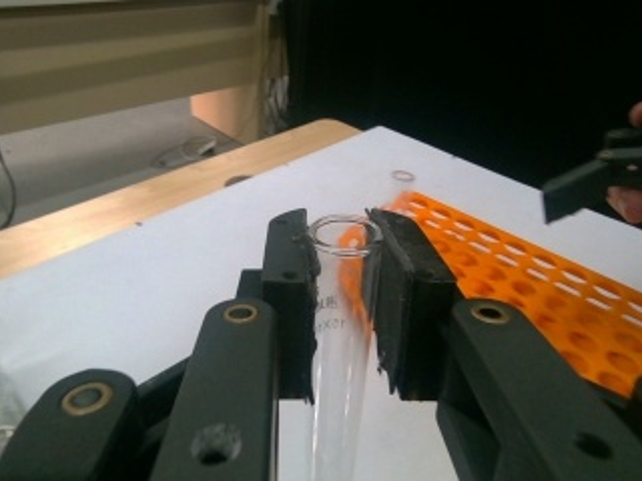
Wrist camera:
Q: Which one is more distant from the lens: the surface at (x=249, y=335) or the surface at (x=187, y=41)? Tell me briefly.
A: Probably the surface at (x=187, y=41).
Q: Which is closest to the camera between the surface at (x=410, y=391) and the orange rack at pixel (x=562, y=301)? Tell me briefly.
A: Pretty sure it's the surface at (x=410, y=391).
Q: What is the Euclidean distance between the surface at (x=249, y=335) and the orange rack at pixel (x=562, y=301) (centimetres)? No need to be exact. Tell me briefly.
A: ~31 centimeters
